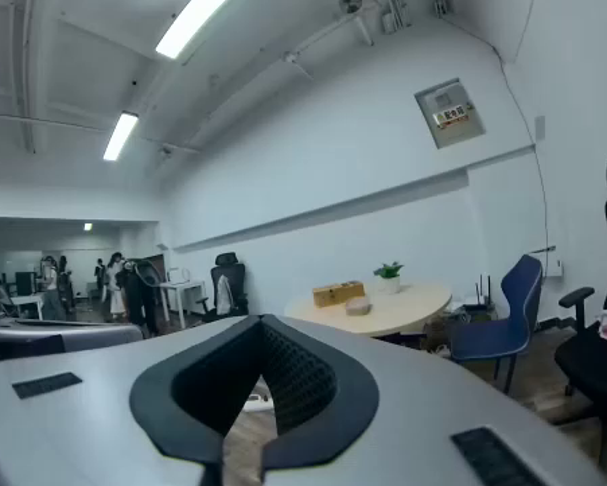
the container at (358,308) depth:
99.9 cm
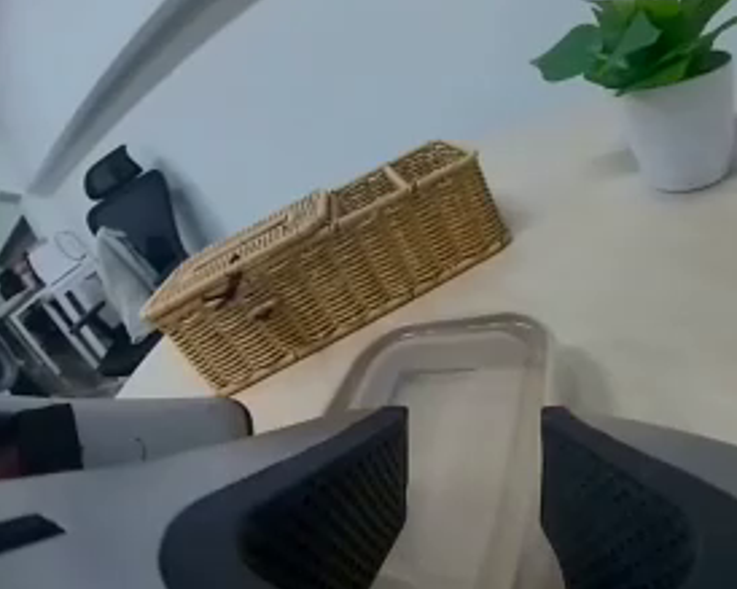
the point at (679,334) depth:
17.7 cm
